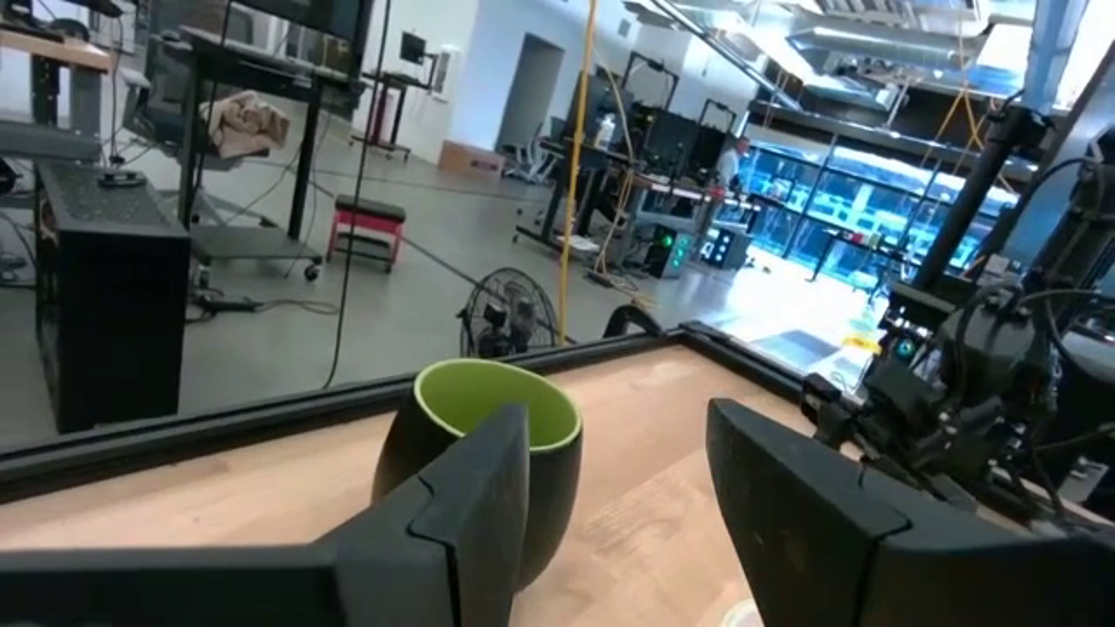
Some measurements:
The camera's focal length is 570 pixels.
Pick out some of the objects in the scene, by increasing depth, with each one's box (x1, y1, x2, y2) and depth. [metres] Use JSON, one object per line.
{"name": "black and green cup", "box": [373, 359, 582, 589], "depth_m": 0.299}
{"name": "black computer tower", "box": [35, 164, 190, 434], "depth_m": 1.357}
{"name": "black fan", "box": [458, 268, 558, 359], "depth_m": 1.930}
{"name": "black standing desk", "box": [167, 26, 361, 279], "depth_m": 2.414}
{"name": "black office chair", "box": [118, 0, 253, 171], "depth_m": 2.528}
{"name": "beige cloth", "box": [200, 91, 289, 158], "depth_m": 2.620}
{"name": "red step stool", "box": [326, 195, 406, 272], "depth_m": 3.251}
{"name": "black standing desk", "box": [516, 138, 631, 249], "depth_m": 4.508}
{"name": "black computer tower", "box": [645, 225, 693, 279], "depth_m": 4.778}
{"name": "computer monitor", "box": [399, 33, 427, 64], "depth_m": 4.915}
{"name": "black computer tower", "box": [700, 228, 753, 270], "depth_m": 4.941}
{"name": "cardboard box", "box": [439, 141, 505, 181], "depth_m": 5.712}

